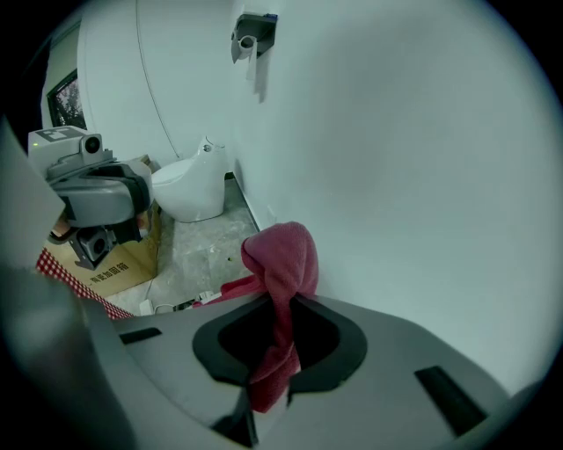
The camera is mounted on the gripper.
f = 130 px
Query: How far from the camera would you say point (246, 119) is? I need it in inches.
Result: 23.0 inches
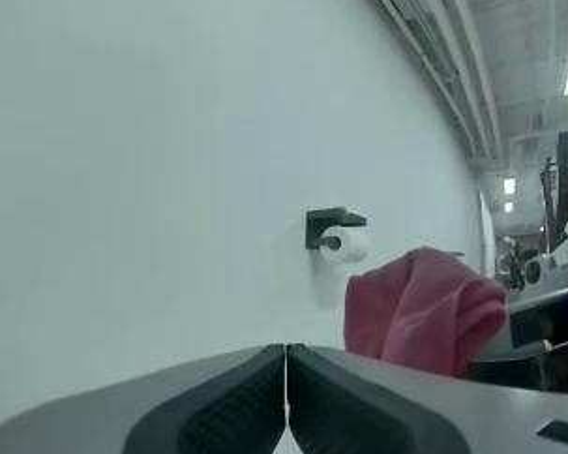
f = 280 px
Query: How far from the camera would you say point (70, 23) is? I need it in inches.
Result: 12.8 inches
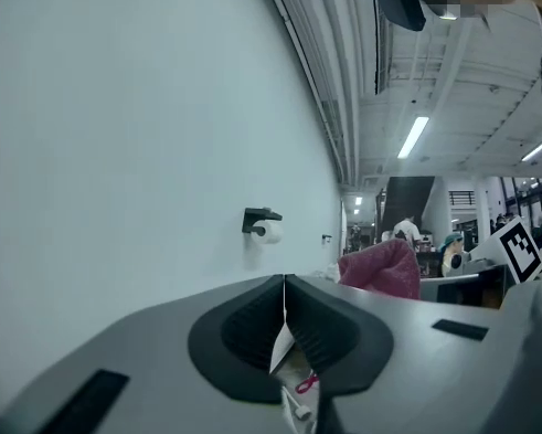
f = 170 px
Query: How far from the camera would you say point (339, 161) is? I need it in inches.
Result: 113.9 inches
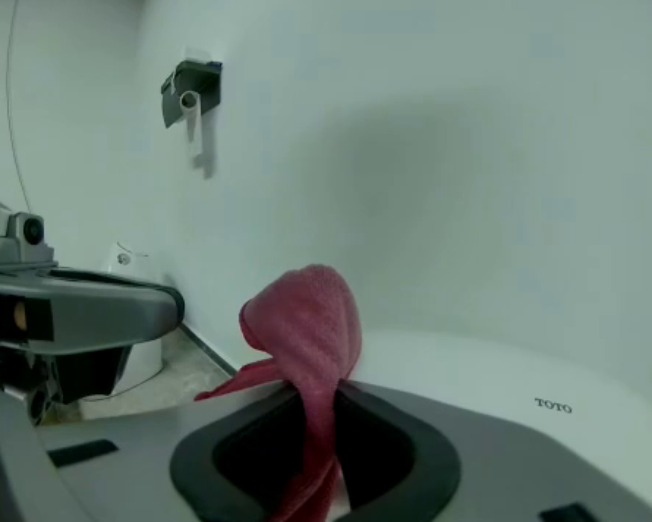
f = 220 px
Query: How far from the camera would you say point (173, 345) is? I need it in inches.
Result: 40.6 inches
